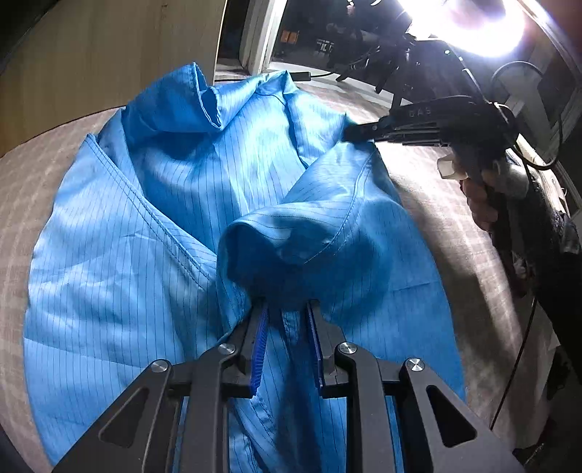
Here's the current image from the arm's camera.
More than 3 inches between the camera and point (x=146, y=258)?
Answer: Yes
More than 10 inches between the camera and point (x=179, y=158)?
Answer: No
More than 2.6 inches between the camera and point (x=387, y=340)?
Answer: Yes
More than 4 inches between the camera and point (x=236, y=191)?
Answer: Yes
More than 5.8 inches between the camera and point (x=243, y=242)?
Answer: No
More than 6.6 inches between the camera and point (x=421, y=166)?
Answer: Yes
